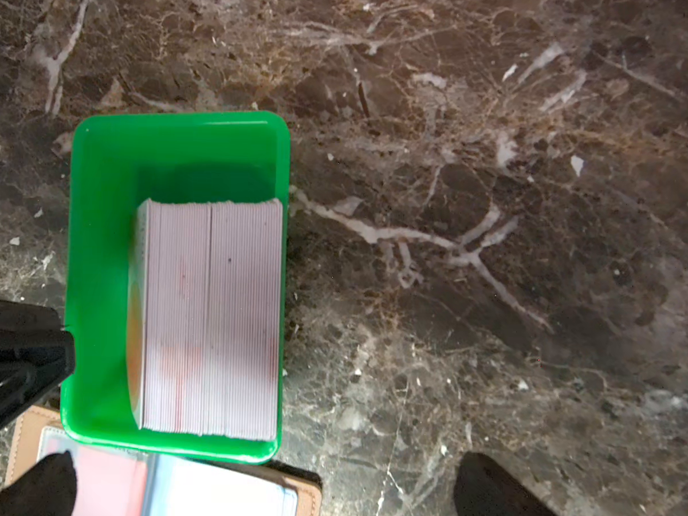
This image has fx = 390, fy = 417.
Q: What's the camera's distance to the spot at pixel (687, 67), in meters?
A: 0.208 meters or so.
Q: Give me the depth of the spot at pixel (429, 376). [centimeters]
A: I'd say 19.6 centimeters.
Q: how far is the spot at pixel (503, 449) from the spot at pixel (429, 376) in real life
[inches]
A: Roughly 1.7 inches.
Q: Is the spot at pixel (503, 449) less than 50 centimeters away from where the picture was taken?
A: Yes
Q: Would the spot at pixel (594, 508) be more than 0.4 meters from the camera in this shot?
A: No
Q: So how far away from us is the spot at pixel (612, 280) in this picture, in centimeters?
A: It's about 20.3 centimeters away.
